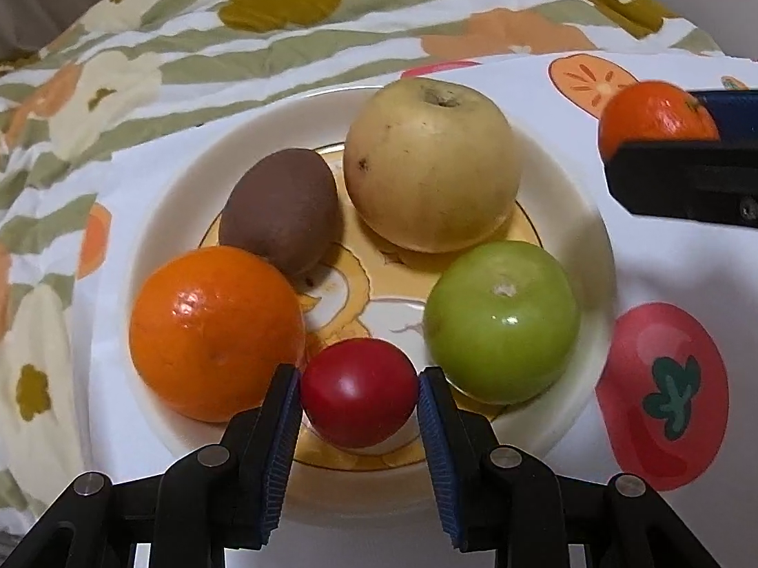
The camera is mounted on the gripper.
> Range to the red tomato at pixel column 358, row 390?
Depth: 10.4 cm.
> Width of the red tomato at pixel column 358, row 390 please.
Around 3.2 cm, I'd say.
